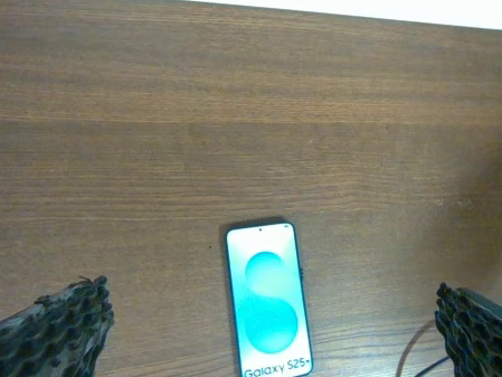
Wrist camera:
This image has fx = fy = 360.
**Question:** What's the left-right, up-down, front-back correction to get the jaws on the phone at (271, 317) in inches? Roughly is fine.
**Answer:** 0in to the left, 9in down and 8in forward to get there.

